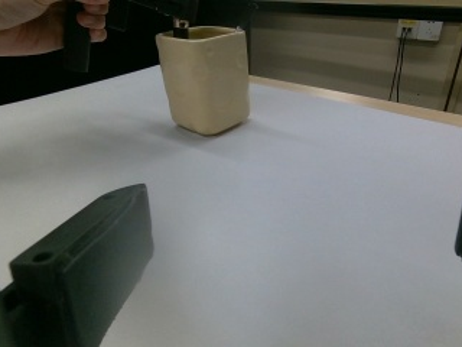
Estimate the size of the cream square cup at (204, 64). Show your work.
Actual size ≈ 13.6 cm
Edges: (198, 26), (217, 133)
Size in pixels = √((217 - 198)² + (133 - 26)²) = 109 px
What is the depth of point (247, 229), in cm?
23.9
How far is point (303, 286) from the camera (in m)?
0.193
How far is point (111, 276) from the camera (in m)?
0.068
